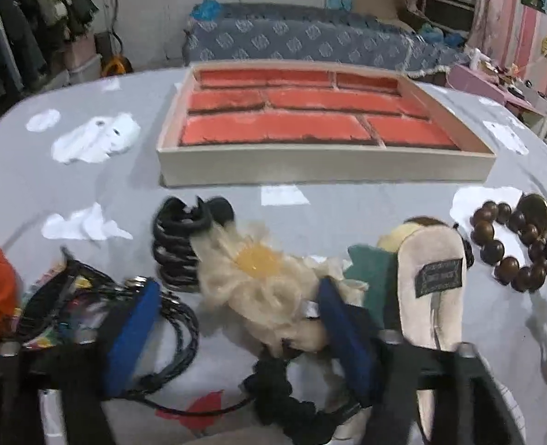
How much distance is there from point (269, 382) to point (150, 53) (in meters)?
3.574

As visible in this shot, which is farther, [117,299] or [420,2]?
[420,2]

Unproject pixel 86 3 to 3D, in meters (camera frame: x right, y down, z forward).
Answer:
(-1.439, -1.750, 1.378)

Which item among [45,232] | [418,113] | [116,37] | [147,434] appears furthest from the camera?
[116,37]

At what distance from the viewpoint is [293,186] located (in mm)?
217

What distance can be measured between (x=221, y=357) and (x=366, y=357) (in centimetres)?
7.6

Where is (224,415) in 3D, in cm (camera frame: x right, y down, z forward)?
(-1.9, 8.7, 10.5)

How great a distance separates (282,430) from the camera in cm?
10.1

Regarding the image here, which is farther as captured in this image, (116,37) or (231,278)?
(116,37)

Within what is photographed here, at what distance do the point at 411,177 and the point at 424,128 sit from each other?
5.47 inches

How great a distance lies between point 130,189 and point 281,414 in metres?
0.187

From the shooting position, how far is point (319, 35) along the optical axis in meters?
1.230

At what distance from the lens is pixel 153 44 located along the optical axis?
2611mm

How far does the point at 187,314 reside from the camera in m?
0.133

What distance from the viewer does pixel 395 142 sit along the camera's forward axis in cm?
27.8

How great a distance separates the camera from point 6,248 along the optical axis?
0.143 meters

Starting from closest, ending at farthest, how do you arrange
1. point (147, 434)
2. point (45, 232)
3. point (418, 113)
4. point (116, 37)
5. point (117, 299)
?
point (147, 434) → point (117, 299) → point (45, 232) → point (418, 113) → point (116, 37)

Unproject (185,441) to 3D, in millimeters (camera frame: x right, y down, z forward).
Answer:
(-34, 97, 93)

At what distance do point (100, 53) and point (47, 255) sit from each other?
10.447 feet

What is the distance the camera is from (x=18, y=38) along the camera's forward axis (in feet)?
2.684

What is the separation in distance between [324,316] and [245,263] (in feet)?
0.135

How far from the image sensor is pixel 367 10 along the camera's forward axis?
2651 mm

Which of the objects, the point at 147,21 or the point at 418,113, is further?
the point at 147,21
